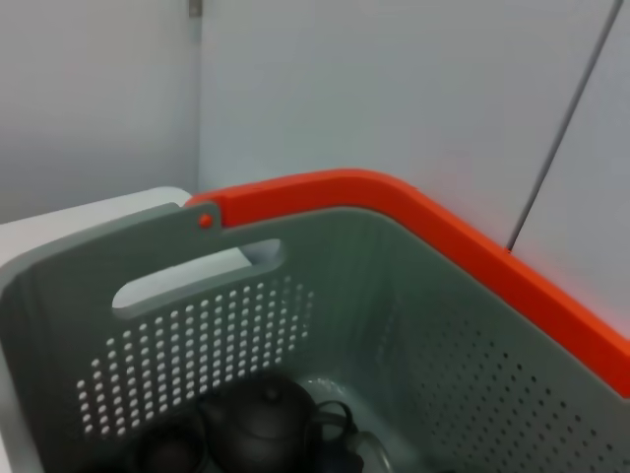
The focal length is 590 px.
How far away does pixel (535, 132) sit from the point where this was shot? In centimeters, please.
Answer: ~31.0 centimeters
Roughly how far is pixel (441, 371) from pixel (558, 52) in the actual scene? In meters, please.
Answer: ~0.211 meters
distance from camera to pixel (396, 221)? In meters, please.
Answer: ~0.383 meters
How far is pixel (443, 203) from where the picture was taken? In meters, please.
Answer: ~0.375 meters
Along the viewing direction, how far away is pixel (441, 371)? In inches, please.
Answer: ~15.7 inches
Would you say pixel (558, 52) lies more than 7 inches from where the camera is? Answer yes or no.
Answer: Yes
